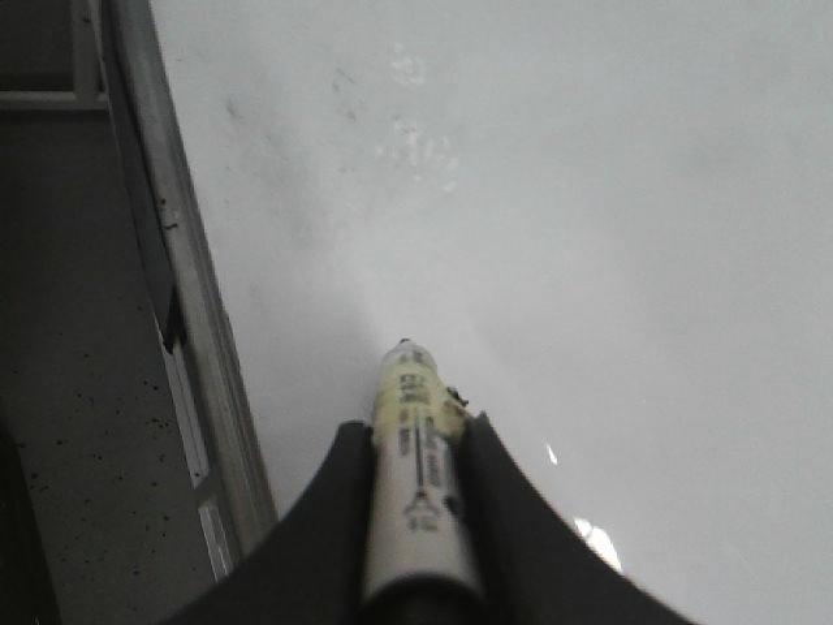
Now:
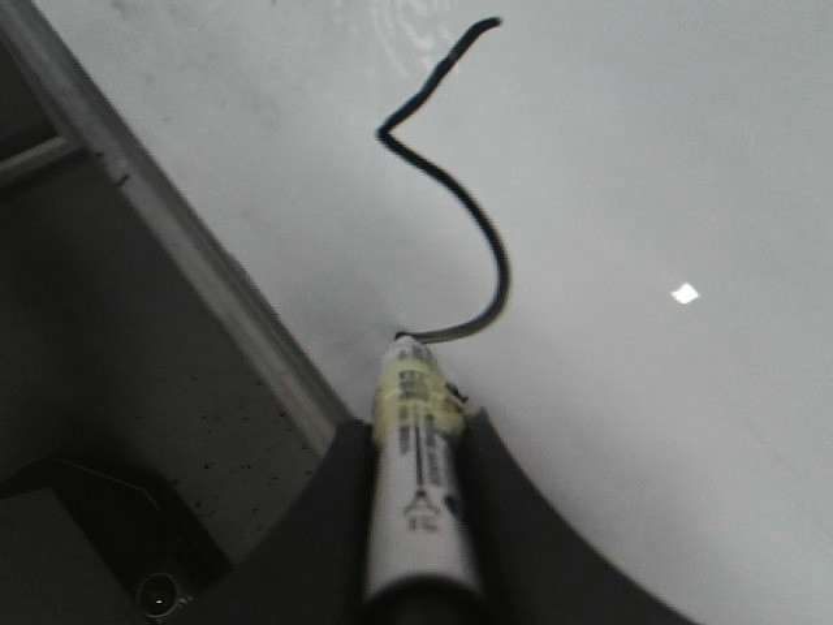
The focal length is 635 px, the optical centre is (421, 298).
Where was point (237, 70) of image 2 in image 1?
[294, 198]
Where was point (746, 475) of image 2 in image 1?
hidden
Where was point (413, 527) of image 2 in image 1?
moved
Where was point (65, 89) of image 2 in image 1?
[160, 143]
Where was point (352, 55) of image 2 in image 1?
[376, 230]
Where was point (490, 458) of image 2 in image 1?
on the gripper
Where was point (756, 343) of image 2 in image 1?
hidden
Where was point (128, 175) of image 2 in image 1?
[177, 224]
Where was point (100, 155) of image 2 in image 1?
[163, 202]
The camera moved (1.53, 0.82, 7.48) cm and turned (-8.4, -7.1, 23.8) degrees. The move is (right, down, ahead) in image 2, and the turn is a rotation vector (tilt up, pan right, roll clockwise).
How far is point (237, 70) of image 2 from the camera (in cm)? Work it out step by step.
Match in image 1: (294, 198)
Lens distortion: small
Corrected for the turn = (294, 198) rotated by (8.4, 7.1, -23.8) degrees = (321, 150)
Disparity in x = 321 - 237 = 84 px
Pixels from centre = 321 - 421 = -100 px
Depth = (focal length * move right - pixels from centre * move ahead) / disparity = (635 * 1.53 - (-100) * 7.48) / 84 = (971.55 - (-748)) / 84 = 1719.55 / 84 = 20.5 cm
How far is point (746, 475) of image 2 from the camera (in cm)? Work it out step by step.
Match in image 1: hidden, so can't triangulate
Estimated depth ≈ 15.4 cm
